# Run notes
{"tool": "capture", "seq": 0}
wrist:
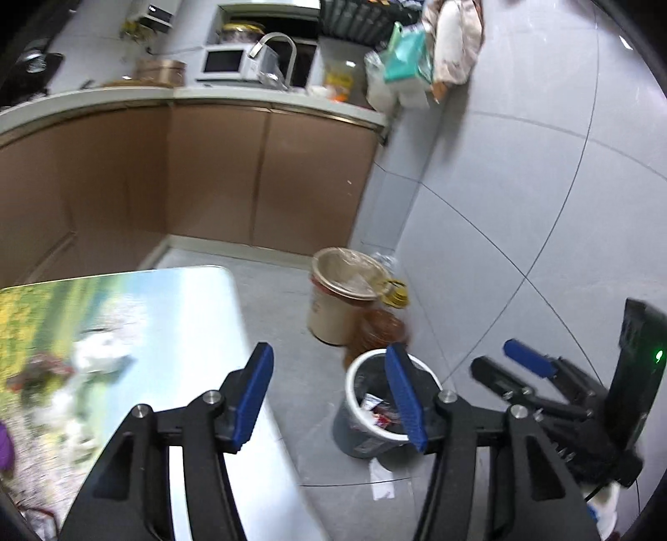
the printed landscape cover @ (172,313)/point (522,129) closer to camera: printed landscape cover @ (172,313)
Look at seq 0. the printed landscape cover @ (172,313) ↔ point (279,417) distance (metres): 0.505
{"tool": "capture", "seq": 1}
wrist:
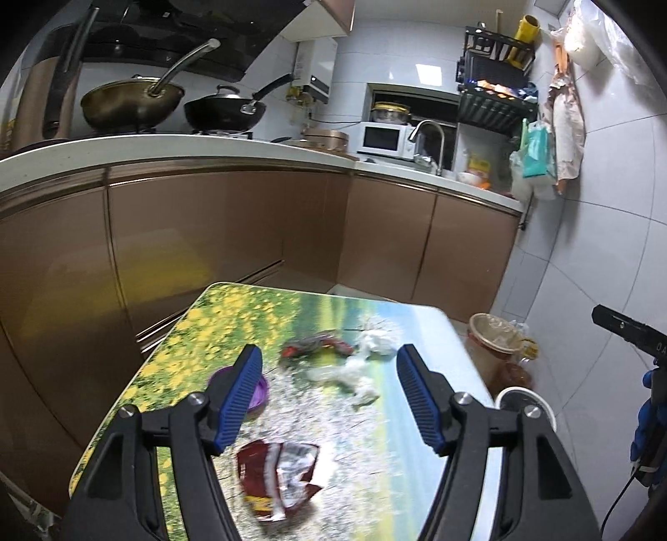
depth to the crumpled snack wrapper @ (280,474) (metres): 0.210
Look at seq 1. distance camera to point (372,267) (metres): 1.414
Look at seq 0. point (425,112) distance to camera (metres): 0.695
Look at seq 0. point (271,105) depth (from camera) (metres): 0.808
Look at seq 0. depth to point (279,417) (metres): 0.664
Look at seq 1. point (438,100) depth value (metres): 1.512
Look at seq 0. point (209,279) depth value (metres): 0.388
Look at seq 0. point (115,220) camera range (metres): 0.639
